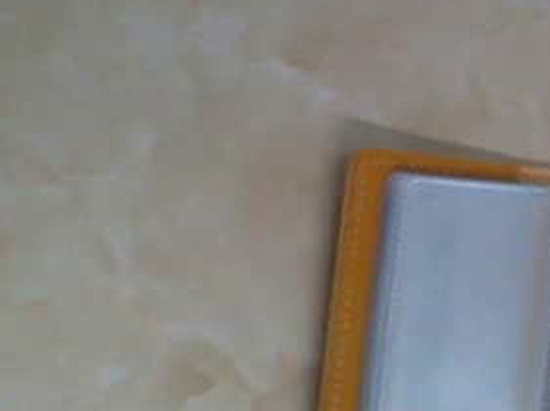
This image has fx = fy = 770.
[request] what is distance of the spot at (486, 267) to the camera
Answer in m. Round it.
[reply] 0.20
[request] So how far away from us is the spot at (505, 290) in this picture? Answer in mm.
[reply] 208
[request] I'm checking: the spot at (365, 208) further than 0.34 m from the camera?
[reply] nope
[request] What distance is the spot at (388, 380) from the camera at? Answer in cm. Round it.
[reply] 19
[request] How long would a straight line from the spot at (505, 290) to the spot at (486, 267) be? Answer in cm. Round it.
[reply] 1
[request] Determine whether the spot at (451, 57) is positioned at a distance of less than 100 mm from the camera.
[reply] nope
